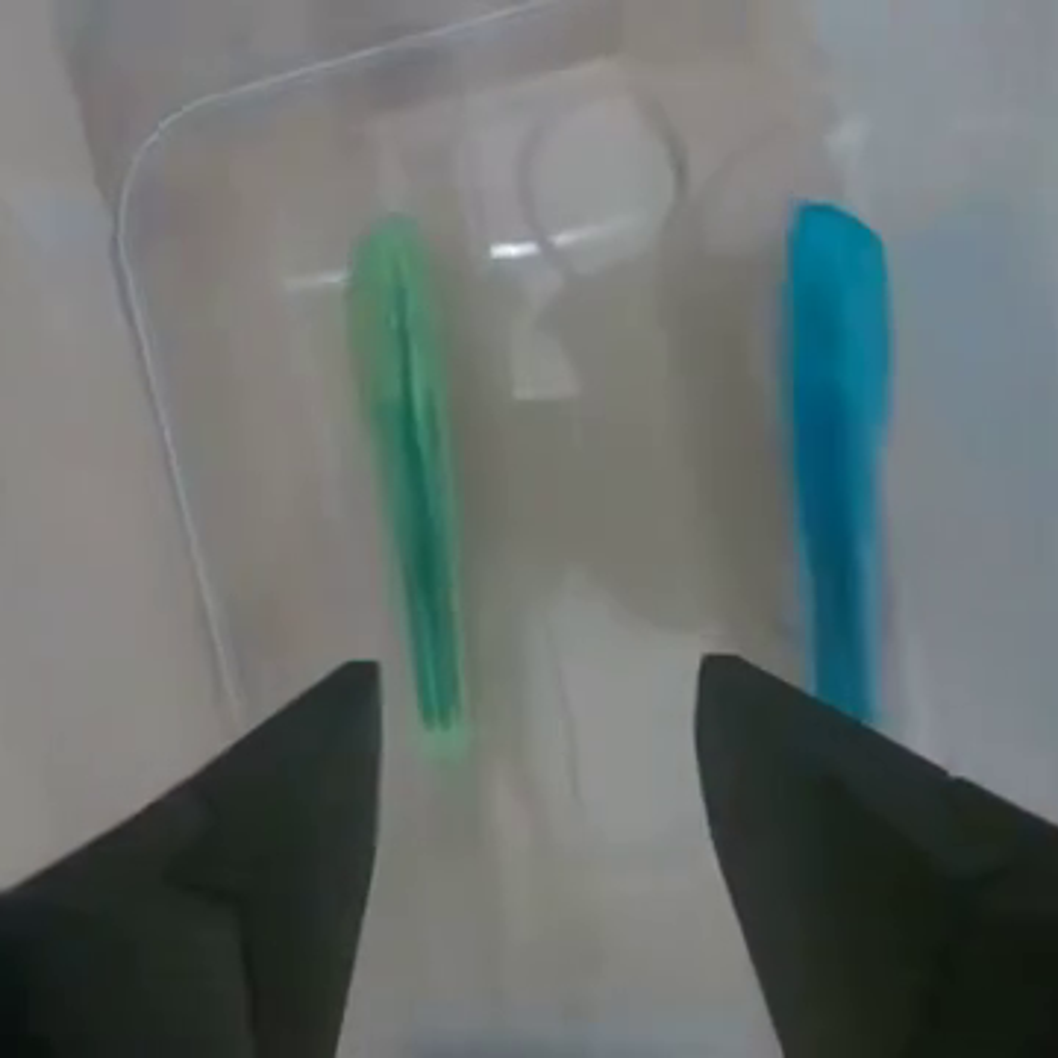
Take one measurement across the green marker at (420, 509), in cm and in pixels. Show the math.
Real span ≈ 8.8 cm
Opposite edges: (376, 224), (456, 732)
Apparent span = √((456 - 376)² + (732 - 224)²) = 514 px
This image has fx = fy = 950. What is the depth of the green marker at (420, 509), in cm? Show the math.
Distance = focal length × real span / apparent span = 950 × 8.8 / 514 = 16.3 cm
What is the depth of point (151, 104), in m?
0.16
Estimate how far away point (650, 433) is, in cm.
15.2
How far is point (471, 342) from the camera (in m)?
0.15
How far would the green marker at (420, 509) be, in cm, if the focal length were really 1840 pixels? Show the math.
Distance = focal length × real span / apparent span = 1840 × 8.8 / 514 = 31.5 cm
